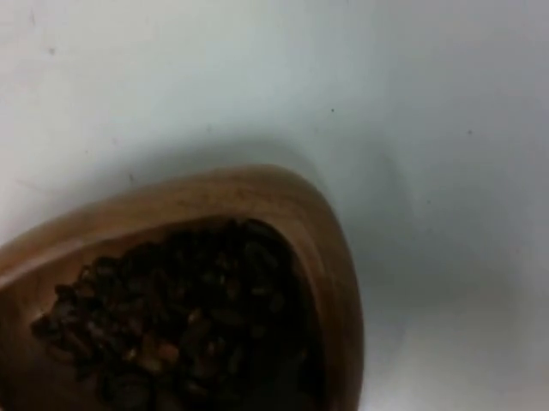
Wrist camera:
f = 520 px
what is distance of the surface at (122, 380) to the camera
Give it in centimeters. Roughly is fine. 13 centimeters
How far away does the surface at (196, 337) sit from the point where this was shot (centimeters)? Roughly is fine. 12 centimeters
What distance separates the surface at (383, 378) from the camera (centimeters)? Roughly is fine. 13 centimeters
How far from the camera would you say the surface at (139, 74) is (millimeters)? 129 millimeters
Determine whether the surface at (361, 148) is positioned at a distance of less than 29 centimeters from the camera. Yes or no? Yes
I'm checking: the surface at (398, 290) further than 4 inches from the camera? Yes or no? Yes
